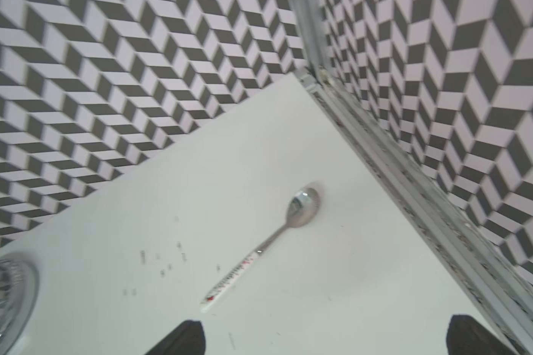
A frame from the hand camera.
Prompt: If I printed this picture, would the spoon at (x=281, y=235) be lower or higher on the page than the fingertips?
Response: higher

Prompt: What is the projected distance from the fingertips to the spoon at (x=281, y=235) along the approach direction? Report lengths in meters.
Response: about 0.190 m

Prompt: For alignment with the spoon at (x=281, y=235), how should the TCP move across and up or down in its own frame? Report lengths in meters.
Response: left: 0.030 m, down: 0.113 m

